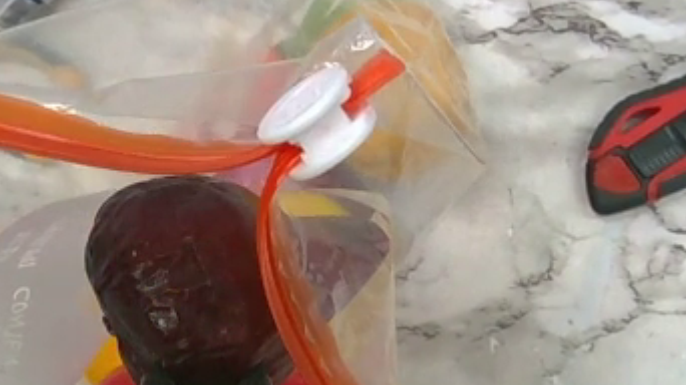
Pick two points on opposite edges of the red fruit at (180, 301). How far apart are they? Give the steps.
Physical span ≈ 2.9 cm
Endpoints: (105, 316), (261, 285)
Span in pixels = sqrt((261 - 105)^2 + (316 - 285)^2) = 159 px
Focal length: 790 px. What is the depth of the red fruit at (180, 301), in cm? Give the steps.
Depth = focal length * physical span / span in pixels = 790 * 2.9 / 159 = 14.4 cm
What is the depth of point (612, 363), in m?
0.31
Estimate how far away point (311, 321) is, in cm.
15.1
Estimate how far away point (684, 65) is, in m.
0.30
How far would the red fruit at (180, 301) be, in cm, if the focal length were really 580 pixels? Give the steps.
Depth = focal length * physical span / span in pixels = 580 * 2.9 / 159 = 10.6 cm
